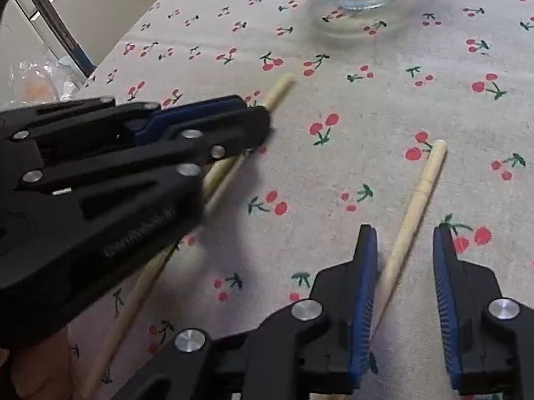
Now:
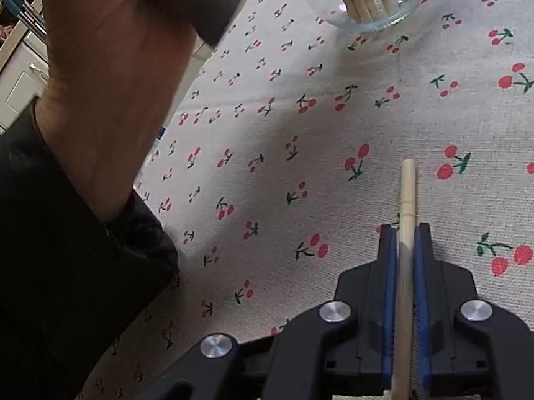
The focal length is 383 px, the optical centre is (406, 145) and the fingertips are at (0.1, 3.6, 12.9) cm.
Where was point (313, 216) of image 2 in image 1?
[271, 173]
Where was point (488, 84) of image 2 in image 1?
[462, 84]
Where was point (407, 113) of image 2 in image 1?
[379, 93]
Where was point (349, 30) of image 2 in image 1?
[326, 1]
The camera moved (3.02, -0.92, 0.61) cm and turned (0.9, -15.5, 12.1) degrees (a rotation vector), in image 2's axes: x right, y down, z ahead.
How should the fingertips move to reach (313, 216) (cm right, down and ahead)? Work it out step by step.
Match in image 1: (271, 173)
Lens distortion: small
Corrected for the turn = (271, 173) rotated by (-0.9, 15.5, -12.1) degrees = (388, 193)
Parallax in x = 388 - 313 = 75 px
Pixels from centre = 388 - 406 = -18 px
Depth = (focal length * move right - pixels from centre * move ahead) / parallax = (383 * 3.02 - (-18) * 0.61) / 75 = (1156.66 - (-10.98)) / 75 = 1167.64 / 75 = 15.6 cm
Right of the camera ≈ -3.9 cm
Down from the camera ≈ 3.0 cm
From the fingertips = (right, down, depth) - fingertips = (-3.9, 3.0, 15.6) - (0.1, 3.6, 12.9) = (-4.0, -0.6, 2.7) cm
Between the fingers? no
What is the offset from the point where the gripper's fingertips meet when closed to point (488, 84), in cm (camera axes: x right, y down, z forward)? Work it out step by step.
Match in image 1: (462, 84)
Lens distortion: small
Corrected for the turn = (462, 84) rotated by (-0.9, 15.5, -12.1) degrees = (559, 63)
Parallax in x = 559 - 488 = 71 px
Pixels from centre = 559 - 406 = 153 px
Depth = (focal length * move right - pixels from centre * move ahead) / parallax = (383 * 3.02 - 153 * 0.61) / 71 = (1156.66 - 93.33) / 71 = 1063.33 / 71 = 15.0 cm
Right of the camera = (x - centre x) * depth / focal length = (488 - 406) * 15.0 / 383 = 3.2 cm
Down from the camera = (y - centre y) * depth / focal length = (84 - 145) * 15.0 / 383 = -2.4 cm
From the fingertips = (right, down, depth) - fingertips = (3.2, -2.4, 15.0) - (0.1, 3.6, 12.9) = (3.1, -6.0, 2.1) cm
Between the fingers? no
